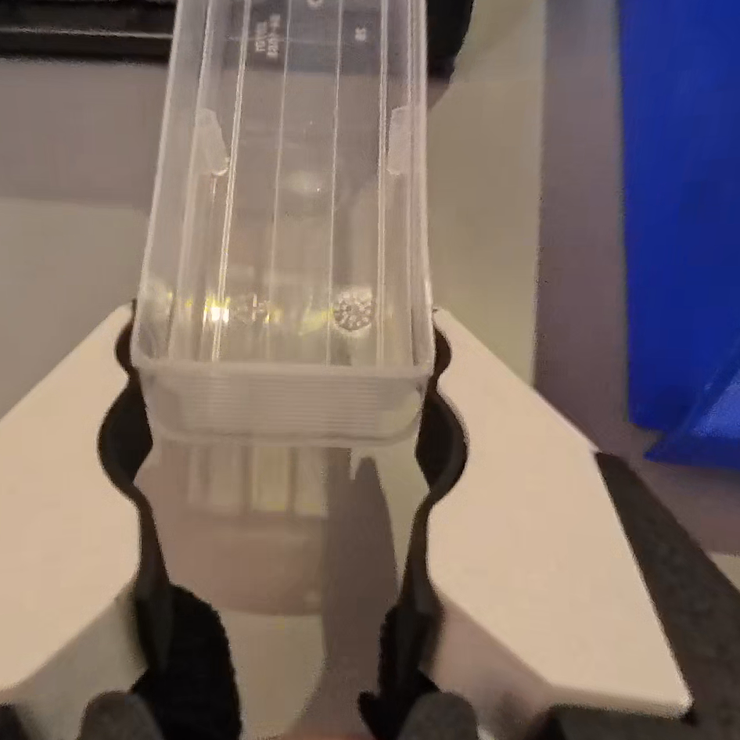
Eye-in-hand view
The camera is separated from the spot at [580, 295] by 22.9 cm.
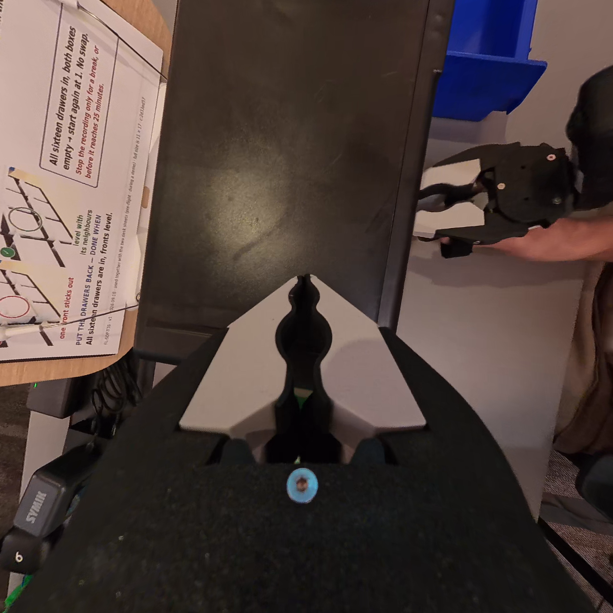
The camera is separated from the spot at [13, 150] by 17.6 cm.
